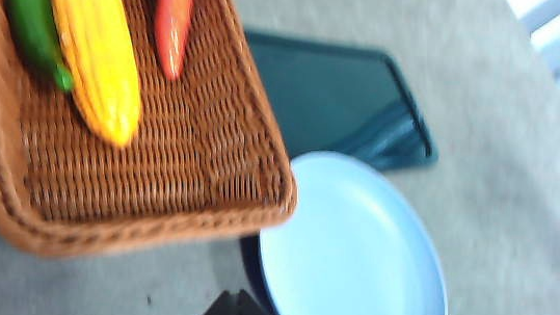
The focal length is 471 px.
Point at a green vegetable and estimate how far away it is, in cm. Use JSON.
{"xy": [31, 8], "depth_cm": 31.2}
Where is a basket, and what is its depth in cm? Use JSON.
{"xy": [156, 169], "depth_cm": 34.4}
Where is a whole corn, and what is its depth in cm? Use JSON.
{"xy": [98, 49], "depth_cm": 30.3}
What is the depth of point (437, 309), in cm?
43.2
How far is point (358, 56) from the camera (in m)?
0.57
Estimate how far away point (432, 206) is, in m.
0.52
